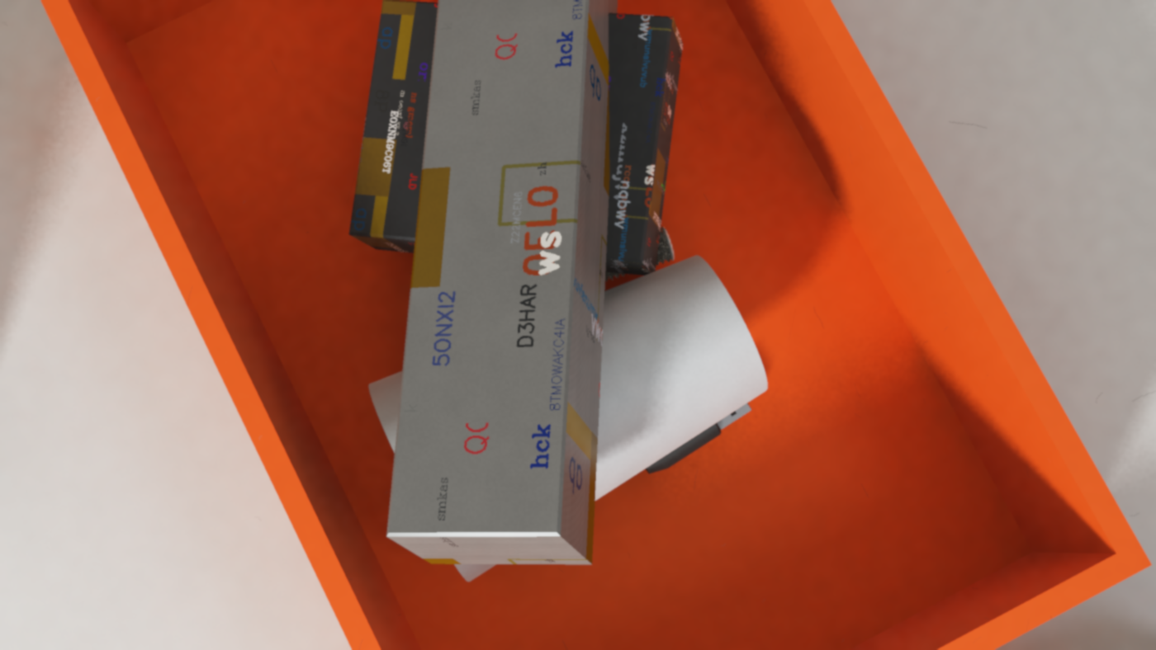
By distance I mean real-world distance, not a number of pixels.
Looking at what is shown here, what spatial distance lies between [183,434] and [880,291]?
0.759 feet

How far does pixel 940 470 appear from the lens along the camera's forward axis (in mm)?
456

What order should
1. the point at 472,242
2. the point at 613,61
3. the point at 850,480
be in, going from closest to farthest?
the point at 472,242 → the point at 613,61 → the point at 850,480

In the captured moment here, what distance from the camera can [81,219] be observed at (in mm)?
473

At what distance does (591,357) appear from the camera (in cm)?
38.8

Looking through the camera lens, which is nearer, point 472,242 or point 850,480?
point 472,242

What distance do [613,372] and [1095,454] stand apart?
0.558 ft

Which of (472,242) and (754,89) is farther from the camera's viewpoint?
(754,89)

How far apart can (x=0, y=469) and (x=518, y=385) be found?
20.0cm

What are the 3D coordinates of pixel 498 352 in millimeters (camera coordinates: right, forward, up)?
(-21, 369, -7)

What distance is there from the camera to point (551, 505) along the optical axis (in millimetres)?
351

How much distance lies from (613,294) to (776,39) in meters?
0.10

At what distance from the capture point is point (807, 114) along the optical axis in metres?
0.45

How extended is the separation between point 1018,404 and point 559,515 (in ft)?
0.45

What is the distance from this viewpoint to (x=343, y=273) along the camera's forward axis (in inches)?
18.39

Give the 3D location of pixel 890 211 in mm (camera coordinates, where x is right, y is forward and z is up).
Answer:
(93, 423, 34)

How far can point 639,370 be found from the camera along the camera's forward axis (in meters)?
0.40

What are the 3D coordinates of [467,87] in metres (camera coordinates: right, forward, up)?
(-0.031, 0.400, 0.067)

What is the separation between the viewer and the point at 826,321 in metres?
0.46

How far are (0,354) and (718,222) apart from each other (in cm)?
23.9

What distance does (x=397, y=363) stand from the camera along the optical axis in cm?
46.2

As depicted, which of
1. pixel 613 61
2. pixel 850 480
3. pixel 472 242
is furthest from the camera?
pixel 850 480

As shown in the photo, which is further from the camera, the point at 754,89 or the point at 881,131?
the point at 754,89
